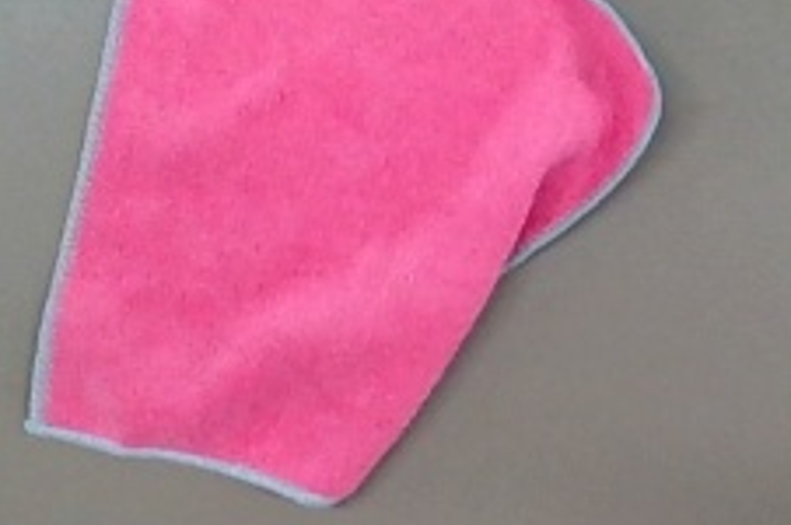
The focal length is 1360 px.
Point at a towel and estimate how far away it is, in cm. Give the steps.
Position in the image: (355, 106)
Edges: (86, 146), (531, 254)
Size in pixels = sqrt((531 - 86)^2 + (254 - 146)^2) = 458 px
Real size: about 18.6 cm
Distance from the camera = focal length * real size / size in pixels = 1360 * 18.6 / 458 = 55.2 cm
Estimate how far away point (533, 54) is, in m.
0.542
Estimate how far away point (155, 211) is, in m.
0.553
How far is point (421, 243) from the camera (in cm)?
55.1
